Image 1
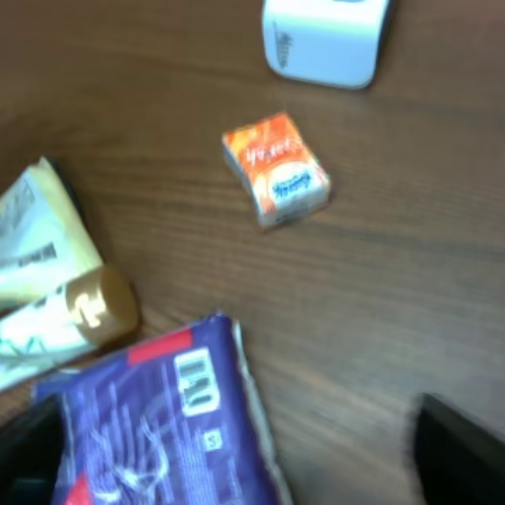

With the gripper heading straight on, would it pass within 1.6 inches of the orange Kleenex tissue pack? Yes
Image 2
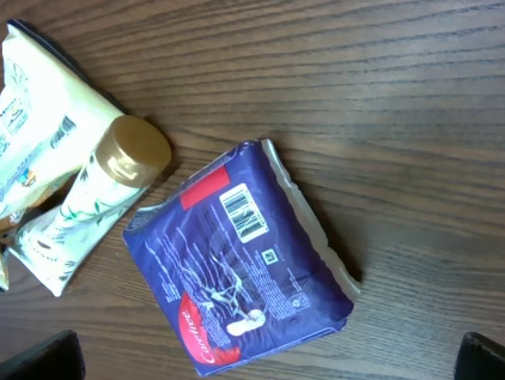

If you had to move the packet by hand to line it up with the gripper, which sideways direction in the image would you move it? right
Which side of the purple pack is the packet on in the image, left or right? left
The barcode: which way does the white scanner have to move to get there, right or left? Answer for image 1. left
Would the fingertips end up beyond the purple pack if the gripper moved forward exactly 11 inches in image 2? Yes
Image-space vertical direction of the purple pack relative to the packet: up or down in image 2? down
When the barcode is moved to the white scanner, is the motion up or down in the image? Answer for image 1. up
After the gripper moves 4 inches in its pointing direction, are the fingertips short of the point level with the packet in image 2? Yes
